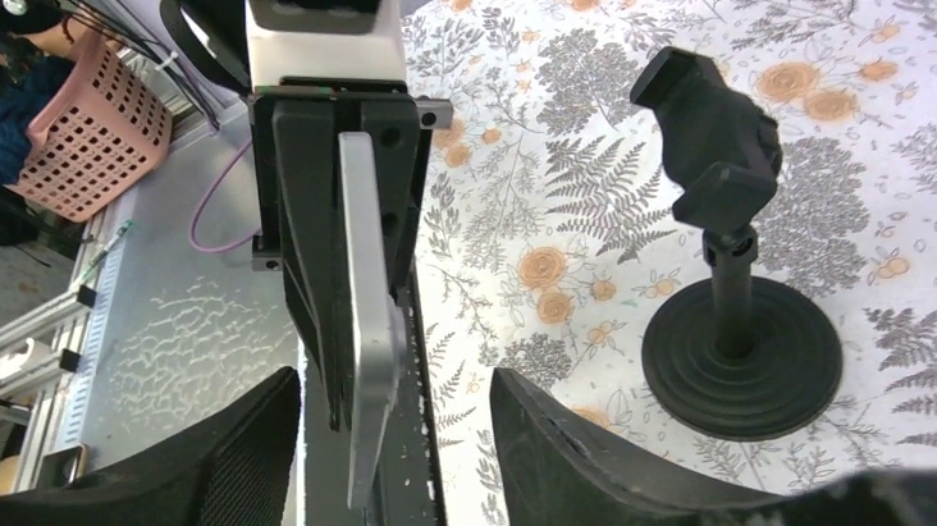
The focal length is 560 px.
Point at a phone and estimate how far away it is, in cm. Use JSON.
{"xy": [64, 463], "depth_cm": 64.8}
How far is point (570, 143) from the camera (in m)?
0.51
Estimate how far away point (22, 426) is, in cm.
87.4
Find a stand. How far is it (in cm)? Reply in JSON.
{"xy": [743, 352], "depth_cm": 33.9}
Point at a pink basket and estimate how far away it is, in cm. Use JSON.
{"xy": [101, 127], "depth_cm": 81.4}
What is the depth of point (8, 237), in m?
2.10
